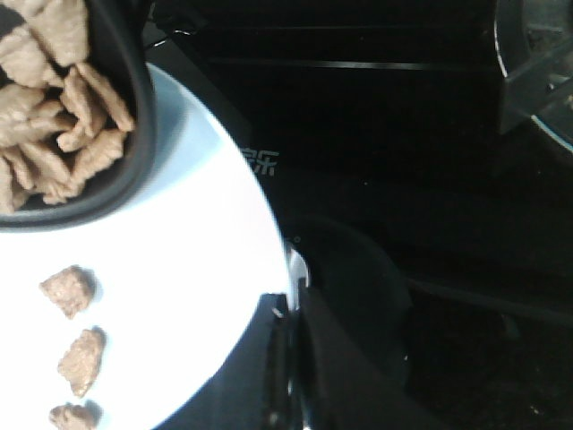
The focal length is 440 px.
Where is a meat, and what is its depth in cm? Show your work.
Location: (78, 366)
Endpoints: (69, 382), (102, 336)
Span in pixels = sqrt((102 - 69)**2 + (382 - 336)**2) = 57 px
Physical span ~ 1.8 cm
Depth = focal length * physical span / span in pixels = 440 * 1.8 / 57 = 13.9 cm
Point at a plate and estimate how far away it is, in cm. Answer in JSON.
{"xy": [183, 260], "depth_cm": 13.8}
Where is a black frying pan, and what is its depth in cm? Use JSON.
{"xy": [116, 21], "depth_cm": 9.1}
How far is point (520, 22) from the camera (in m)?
0.220
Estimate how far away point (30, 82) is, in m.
0.104
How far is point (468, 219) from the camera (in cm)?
21.2
